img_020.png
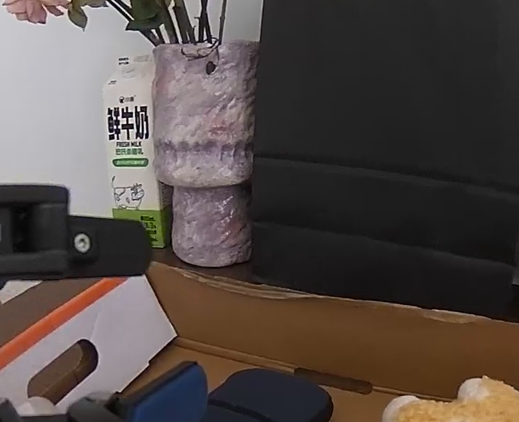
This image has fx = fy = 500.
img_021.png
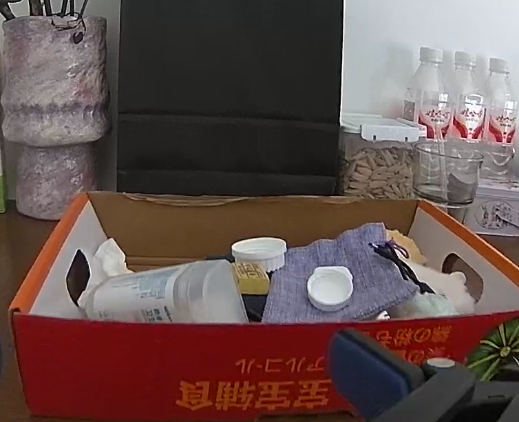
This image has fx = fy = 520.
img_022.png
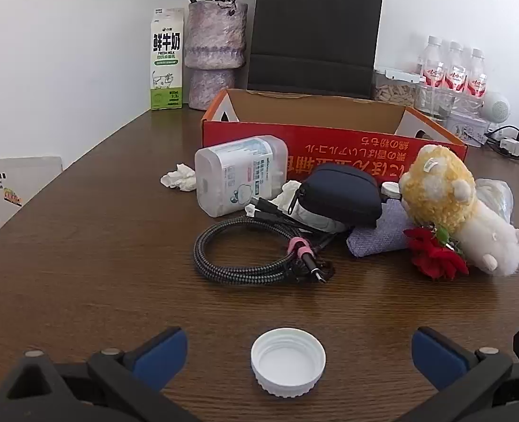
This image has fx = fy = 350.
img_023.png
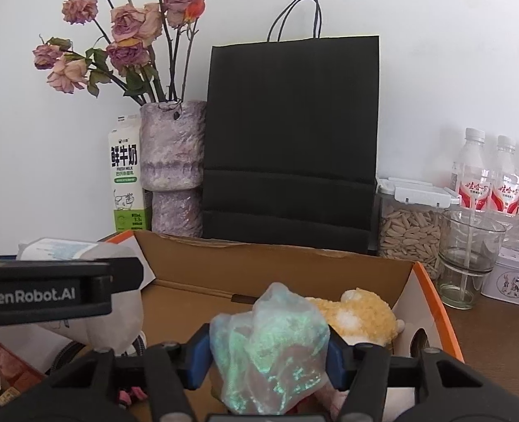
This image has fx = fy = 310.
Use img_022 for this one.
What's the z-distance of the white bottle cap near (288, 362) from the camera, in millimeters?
184 mm
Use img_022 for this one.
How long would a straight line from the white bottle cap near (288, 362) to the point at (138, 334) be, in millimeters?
99 mm
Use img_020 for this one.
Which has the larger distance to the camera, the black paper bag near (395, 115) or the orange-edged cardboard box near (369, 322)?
The black paper bag
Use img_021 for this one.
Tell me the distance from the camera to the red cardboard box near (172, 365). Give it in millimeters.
256 mm
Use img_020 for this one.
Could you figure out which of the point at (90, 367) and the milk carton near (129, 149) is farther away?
The milk carton near (129, 149)
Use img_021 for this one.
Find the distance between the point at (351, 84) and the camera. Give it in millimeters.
697 mm
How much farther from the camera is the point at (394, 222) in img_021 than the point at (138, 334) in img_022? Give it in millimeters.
291 mm
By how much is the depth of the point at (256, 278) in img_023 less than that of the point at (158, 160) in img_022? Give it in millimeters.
153 mm
